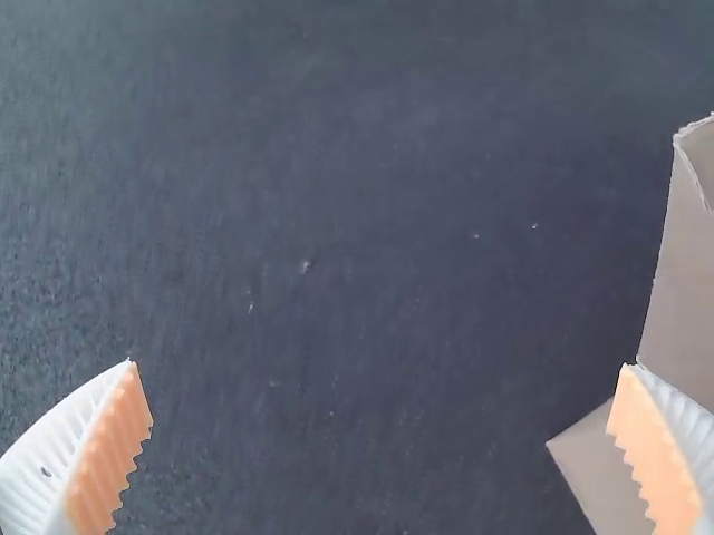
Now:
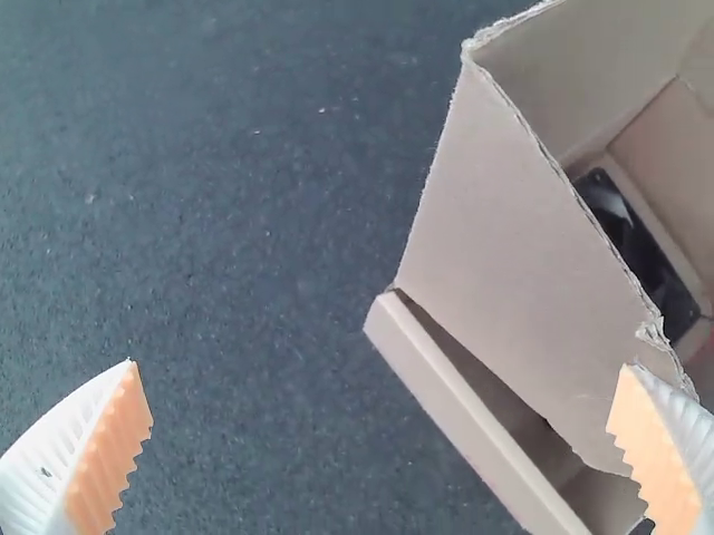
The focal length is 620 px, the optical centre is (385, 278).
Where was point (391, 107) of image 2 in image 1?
[590, 236]
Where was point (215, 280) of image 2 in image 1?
[426, 368]
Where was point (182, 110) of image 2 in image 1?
[404, 200]
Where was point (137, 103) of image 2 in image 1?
[358, 181]
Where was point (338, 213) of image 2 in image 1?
[540, 325]
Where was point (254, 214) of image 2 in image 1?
[468, 314]
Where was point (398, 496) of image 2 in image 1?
out of view
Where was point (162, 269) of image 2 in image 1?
[374, 349]
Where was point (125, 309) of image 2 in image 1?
[331, 379]
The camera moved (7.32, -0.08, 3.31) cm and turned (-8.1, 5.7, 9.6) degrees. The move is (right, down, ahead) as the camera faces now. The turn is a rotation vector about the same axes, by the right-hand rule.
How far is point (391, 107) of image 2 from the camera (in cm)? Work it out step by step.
In image 1: (590, 236)
Lens distortion: too large to triangulate
Depth ≈ 31.5 cm
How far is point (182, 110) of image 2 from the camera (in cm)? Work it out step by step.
In image 1: (404, 200)
Lens distortion: too large to triangulate
Depth ≈ 30.2 cm
